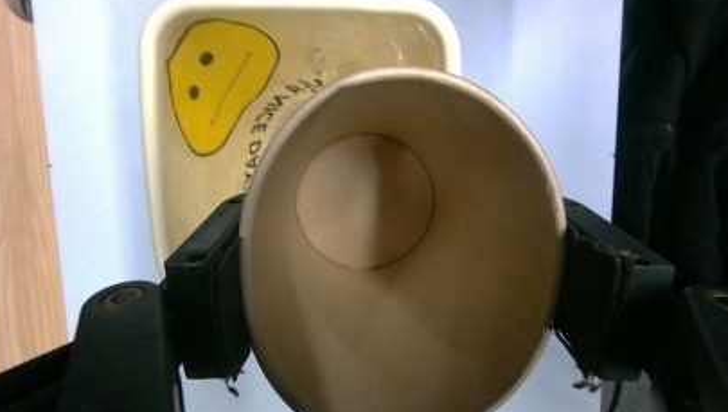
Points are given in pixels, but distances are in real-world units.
I'd like to know the distance between pixel [2, 344] and pixel [430, 17]. Roughly is fine. Reply in plain English. I'd say 48 centimetres.
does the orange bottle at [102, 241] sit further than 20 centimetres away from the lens No orange bottle in view, so I can't say.
Measure how far pixel [36, 65] and pixel [628, 62] are from each other. Roughly is fine. Reply in plain English. Best guess: 53 centimetres.
